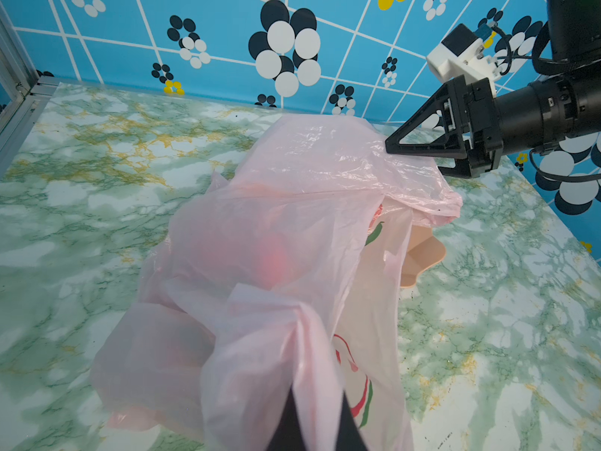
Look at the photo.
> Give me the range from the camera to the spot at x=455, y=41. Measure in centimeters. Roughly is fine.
The spot at x=455, y=41 sits about 25 centimeters away.
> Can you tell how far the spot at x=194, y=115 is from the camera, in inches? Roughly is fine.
Around 19 inches.
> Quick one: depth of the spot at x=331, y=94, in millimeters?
It's 604 millimeters away.
